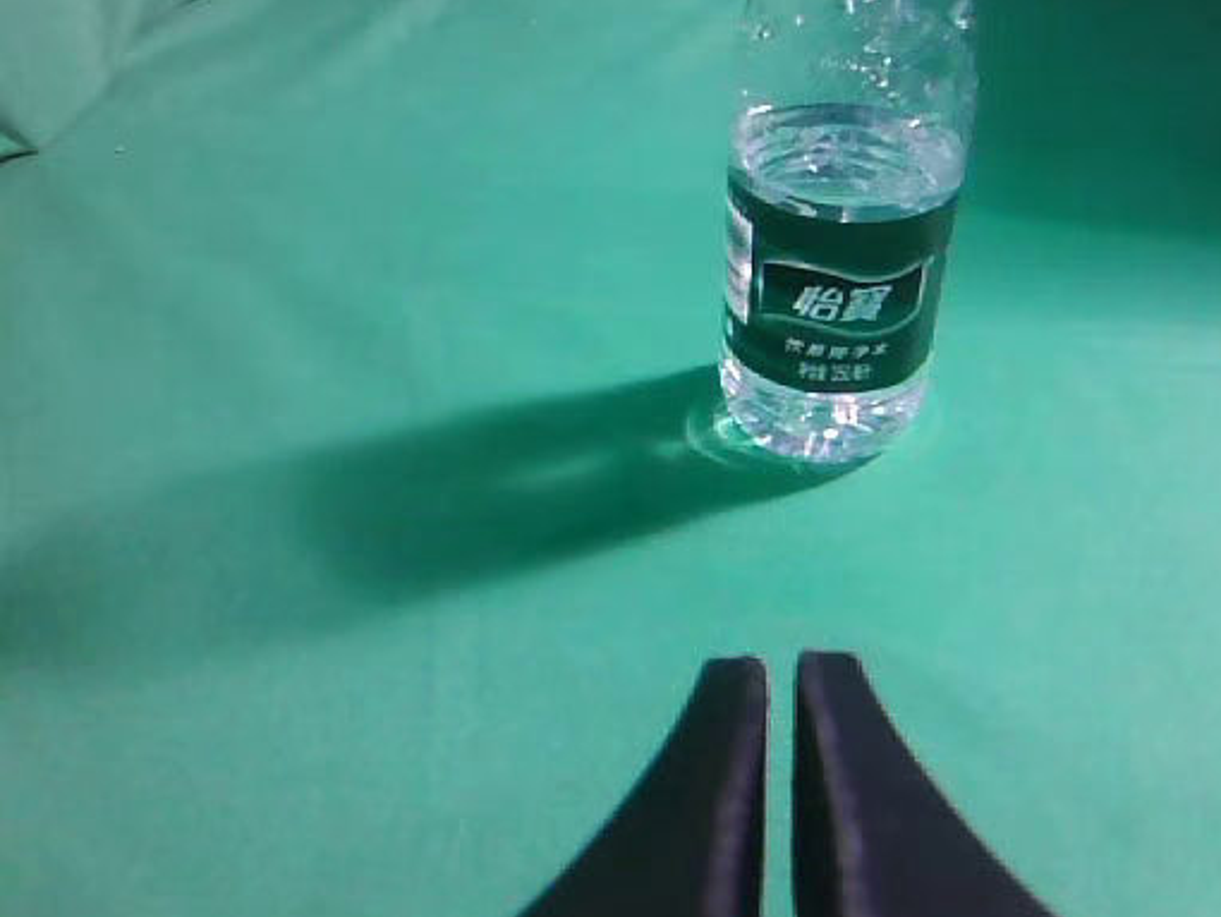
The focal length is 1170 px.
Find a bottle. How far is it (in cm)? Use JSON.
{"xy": [858, 80], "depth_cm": 26.9}
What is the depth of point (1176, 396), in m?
0.371
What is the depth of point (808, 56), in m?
0.269
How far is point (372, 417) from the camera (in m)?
0.343
